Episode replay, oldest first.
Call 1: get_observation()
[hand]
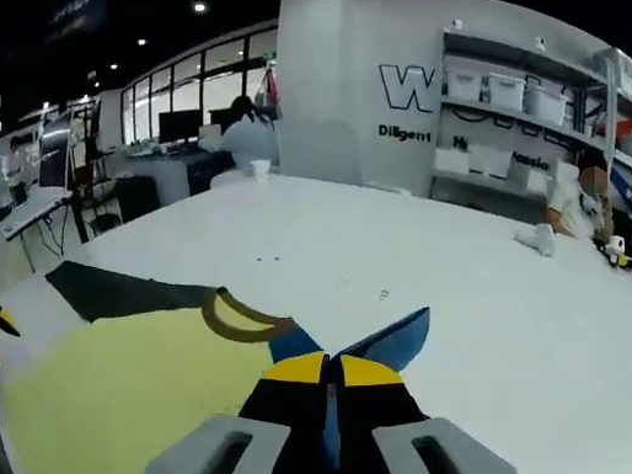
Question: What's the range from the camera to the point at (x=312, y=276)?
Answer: 424 mm

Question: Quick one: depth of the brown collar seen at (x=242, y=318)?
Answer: 322 mm

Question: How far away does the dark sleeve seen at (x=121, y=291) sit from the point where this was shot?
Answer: 346 mm

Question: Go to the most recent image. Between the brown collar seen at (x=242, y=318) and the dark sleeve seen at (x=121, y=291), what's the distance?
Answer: 237 mm

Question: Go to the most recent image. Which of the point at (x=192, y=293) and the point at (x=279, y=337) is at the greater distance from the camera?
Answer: the point at (x=192, y=293)

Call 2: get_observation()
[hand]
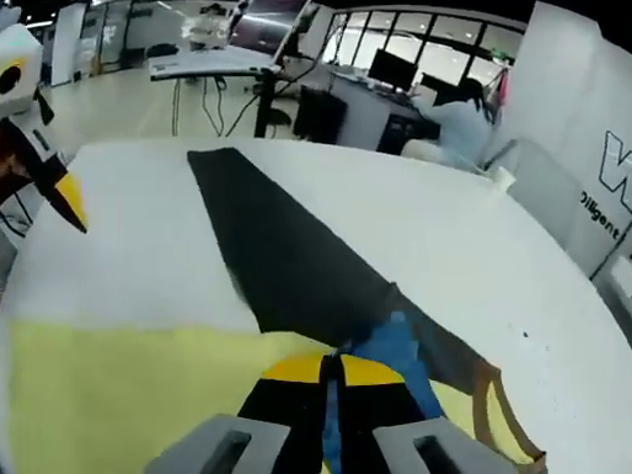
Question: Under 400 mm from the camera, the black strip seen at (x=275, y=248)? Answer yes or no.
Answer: yes

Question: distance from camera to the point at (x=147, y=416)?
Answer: 107 mm

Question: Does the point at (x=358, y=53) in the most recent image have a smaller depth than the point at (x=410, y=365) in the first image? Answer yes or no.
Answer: no

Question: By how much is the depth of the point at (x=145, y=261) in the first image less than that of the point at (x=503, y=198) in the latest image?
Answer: 222 mm

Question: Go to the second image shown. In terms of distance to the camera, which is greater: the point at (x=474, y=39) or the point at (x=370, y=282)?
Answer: the point at (x=474, y=39)

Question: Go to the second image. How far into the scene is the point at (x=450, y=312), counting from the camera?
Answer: 243 mm

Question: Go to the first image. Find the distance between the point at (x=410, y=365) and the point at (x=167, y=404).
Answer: 269 mm

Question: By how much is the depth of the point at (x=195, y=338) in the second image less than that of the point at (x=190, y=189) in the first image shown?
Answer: 1901 mm

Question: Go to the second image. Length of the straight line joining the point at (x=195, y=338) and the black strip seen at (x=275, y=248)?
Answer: 119 mm

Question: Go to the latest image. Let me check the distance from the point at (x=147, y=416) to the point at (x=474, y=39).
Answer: 4249 mm

